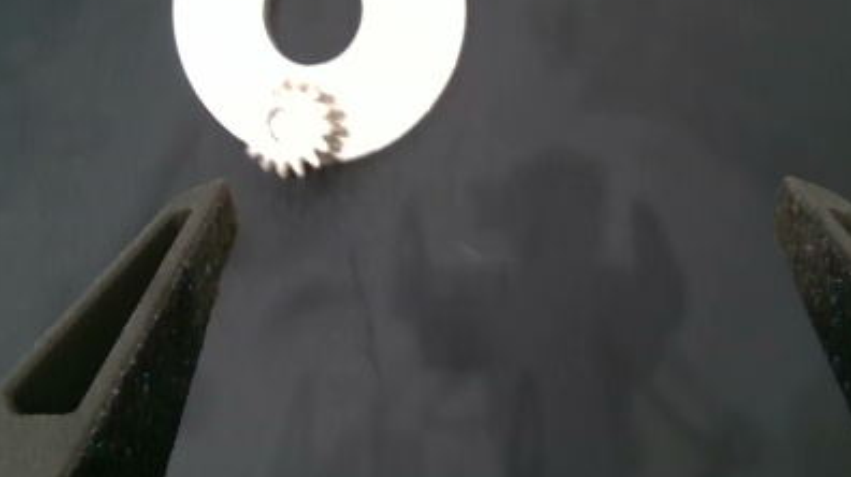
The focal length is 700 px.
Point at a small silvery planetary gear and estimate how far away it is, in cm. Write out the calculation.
Pixel: (297, 145)
Opposite edges: (280, 174), (321, 92)
Size in pixels = sqrt((321 - 280)**2 + (174 - 92)**2) = 92 px
Real size ~ 4.2 cm
Distance = focal length * real size / size in pixels = 700 * 4.2 / 92 = 32.0 cm
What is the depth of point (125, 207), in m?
0.353
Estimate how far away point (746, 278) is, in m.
0.310
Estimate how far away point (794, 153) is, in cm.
30.1
